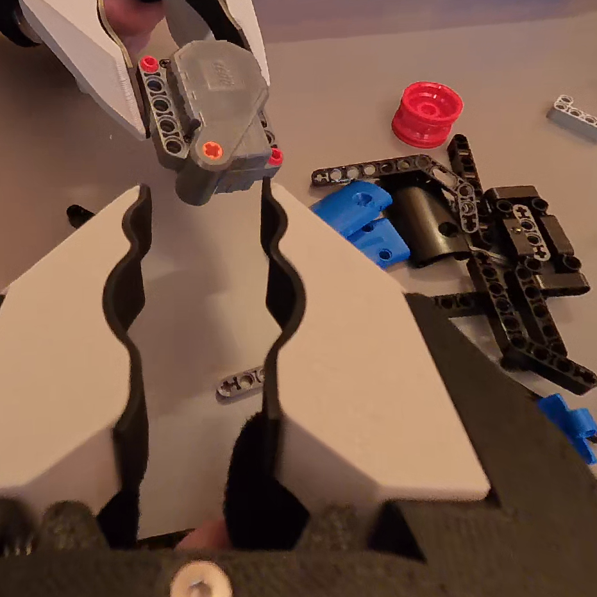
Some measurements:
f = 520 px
I need to know if point <251, 439> is closer than 20 inches to the camera. (yes/no) -> Yes.
Which lies at a shorter distance from the camera: point <376, 523> or point <131, 493>? -> Point <376, 523>.
Depth reading at point <571, 493>? -> About 2.9 inches.
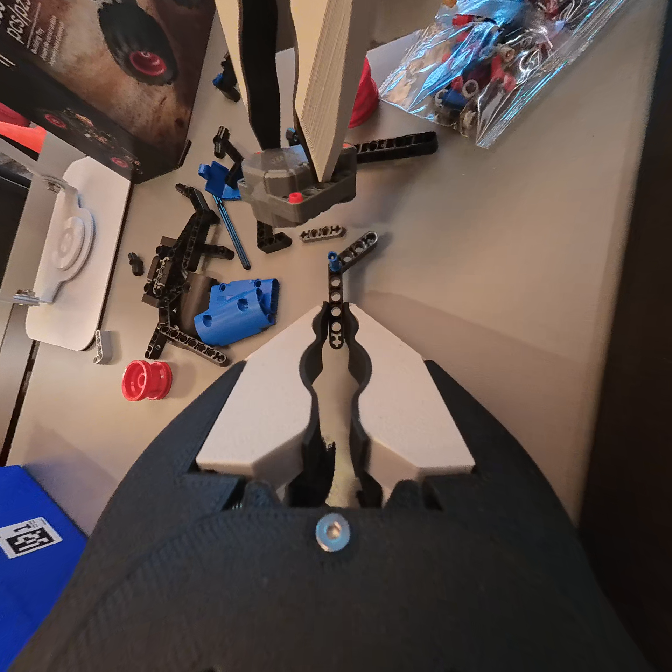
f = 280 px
I need to know if point <627, 67> is closer than 3.8 inches to the camera. (yes/no) -> No.
Which lies at a shorter distance from the camera: point <472, 465> or point <5, 194>? -> Point <472, 465>.
Depth reading at point <611, 165>? -> About 4.7 inches.
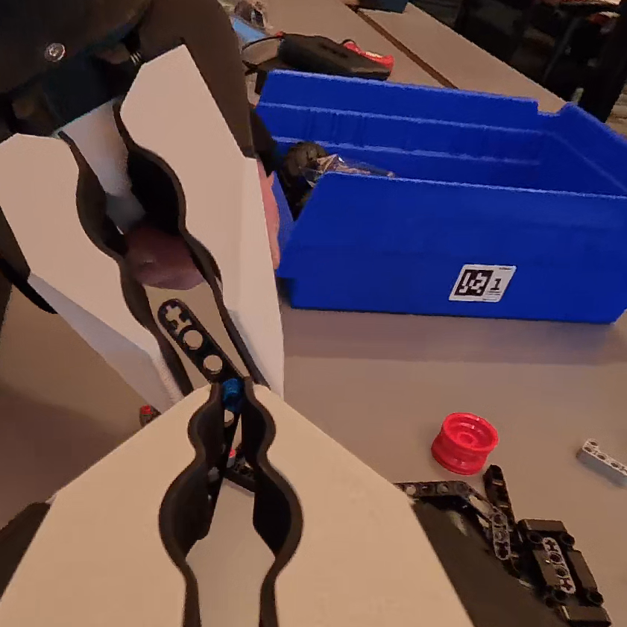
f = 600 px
I need to know if point <104, 511> is closer than 5 inches to the camera. (yes/no) -> Yes.
Which lies at a shorter distance from the camera: point <8, 188> or point <336, 427>? -> Point <8, 188>.
Depth reading at point <36, 411>? -> About 12.2 inches.
